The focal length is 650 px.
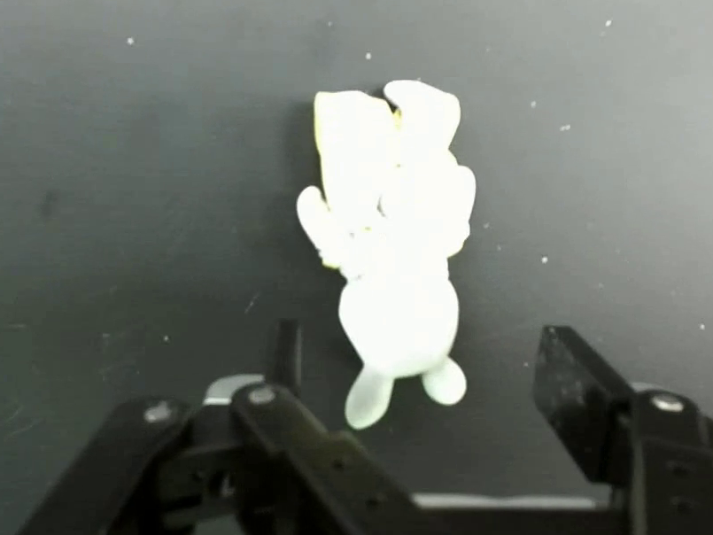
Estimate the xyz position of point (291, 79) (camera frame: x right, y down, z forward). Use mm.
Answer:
(-19, -53, 184)

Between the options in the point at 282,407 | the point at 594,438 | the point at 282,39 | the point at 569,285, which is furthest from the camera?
the point at 569,285

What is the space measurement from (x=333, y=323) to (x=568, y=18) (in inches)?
4.35

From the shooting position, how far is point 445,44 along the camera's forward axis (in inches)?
7.32

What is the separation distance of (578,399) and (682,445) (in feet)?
0.12

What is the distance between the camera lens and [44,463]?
8.32 inches

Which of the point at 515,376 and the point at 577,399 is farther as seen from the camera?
the point at 515,376

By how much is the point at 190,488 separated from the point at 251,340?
9.6 centimetres

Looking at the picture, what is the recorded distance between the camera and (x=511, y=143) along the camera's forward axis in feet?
0.64

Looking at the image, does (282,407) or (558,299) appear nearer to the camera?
(282,407)

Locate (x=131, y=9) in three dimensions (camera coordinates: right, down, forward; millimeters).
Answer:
(-61, -70, 175)

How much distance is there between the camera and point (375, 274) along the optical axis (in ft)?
0.59

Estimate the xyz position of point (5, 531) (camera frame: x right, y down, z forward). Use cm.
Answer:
(-12.4, 9.3, 21.8)

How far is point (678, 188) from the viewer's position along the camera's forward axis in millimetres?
204

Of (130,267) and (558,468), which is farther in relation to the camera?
(558,468)

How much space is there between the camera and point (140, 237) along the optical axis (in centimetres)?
19.3

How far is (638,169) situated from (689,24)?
1.61 inches

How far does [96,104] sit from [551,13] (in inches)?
5.09

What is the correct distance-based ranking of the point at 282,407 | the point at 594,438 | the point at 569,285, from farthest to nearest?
the point at 569,285, the point at 594,438, the point at 282,407

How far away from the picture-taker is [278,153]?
190 millimetres

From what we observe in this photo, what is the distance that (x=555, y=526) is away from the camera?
9.4 centimetres

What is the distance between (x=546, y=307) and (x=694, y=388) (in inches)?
2.37

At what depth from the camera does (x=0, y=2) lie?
0.17m
